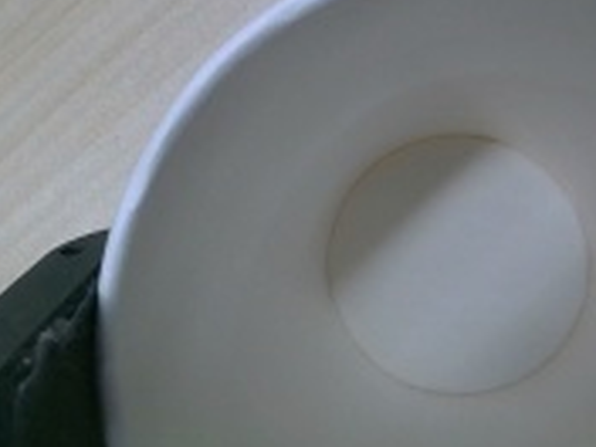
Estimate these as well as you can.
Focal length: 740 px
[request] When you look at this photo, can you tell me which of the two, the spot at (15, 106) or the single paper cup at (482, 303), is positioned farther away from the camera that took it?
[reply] The spot at (15, 106)
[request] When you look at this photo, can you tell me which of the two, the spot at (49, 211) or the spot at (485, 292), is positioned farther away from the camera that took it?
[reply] The spot at (49, 211)
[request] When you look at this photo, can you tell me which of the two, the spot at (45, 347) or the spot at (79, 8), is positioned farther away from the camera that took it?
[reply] The spot at (79, 8)
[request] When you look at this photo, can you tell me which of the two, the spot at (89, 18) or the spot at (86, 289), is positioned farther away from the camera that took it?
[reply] The spot at (89, 18)
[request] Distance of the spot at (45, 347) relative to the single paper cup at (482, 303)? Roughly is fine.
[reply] 10 cm
